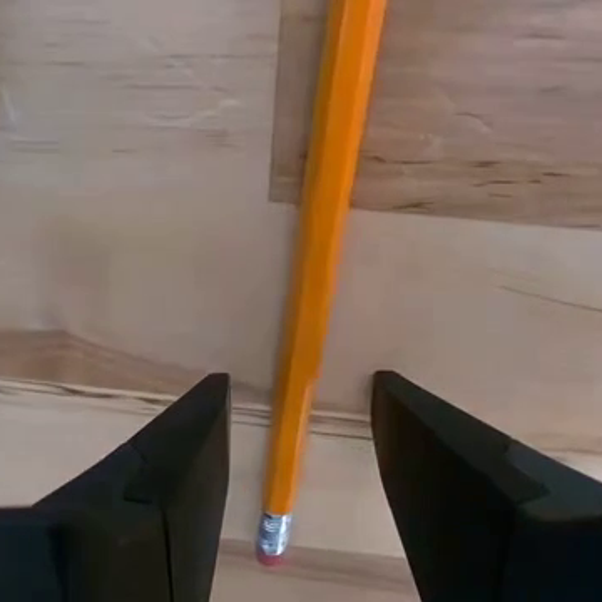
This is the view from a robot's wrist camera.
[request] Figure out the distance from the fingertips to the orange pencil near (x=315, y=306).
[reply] Approximately 0.8 inches.
